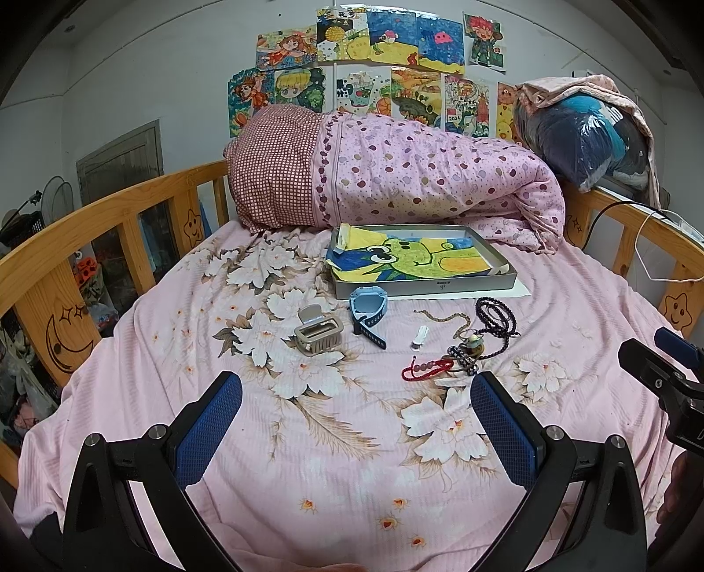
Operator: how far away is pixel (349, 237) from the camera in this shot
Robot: 0.622 metres from the camera.
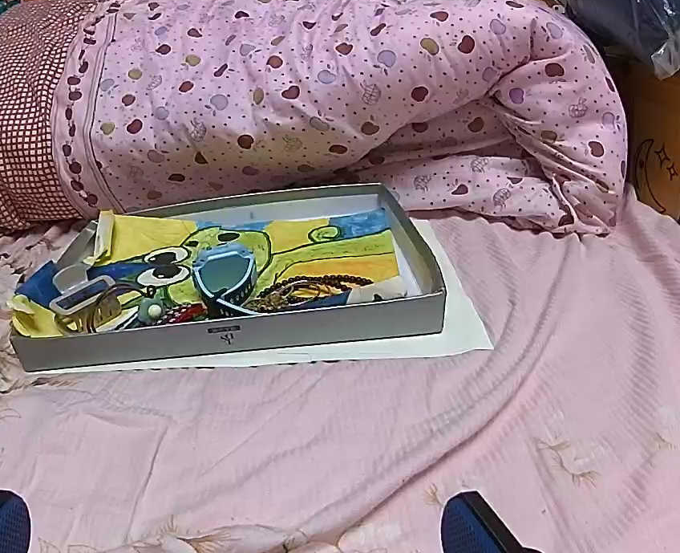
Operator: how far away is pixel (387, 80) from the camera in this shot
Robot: 0.489 metres from the camera.
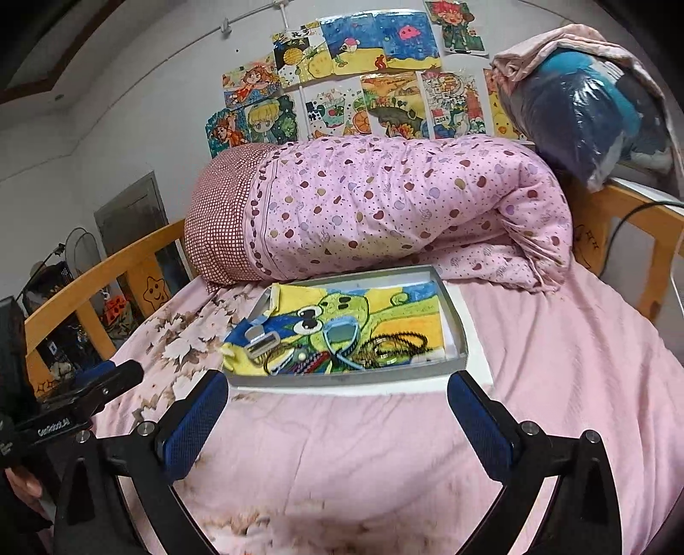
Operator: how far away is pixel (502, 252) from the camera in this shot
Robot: 0.442 metres from the camera.
